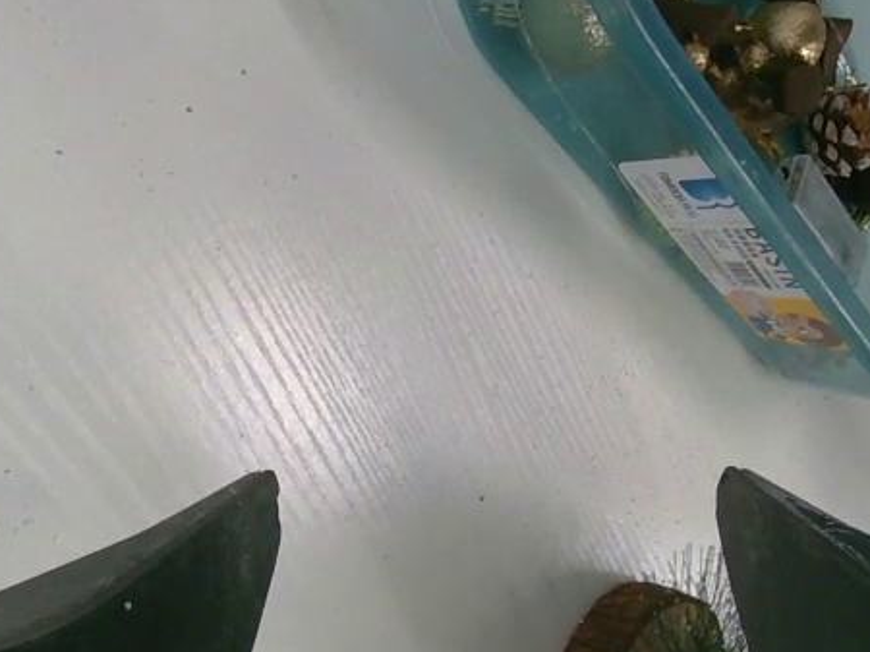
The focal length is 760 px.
Looking at this frame, how far are the fingertips from the pine cone? A rough figure will do. roughly 32 centimeters
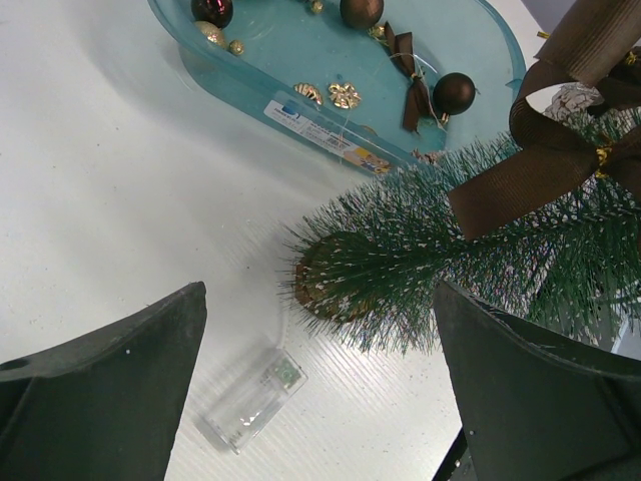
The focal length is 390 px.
Looking at this frame, how far are the fingertips from the teal tray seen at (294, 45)? A rough figure will do. roughly 34 centimeters
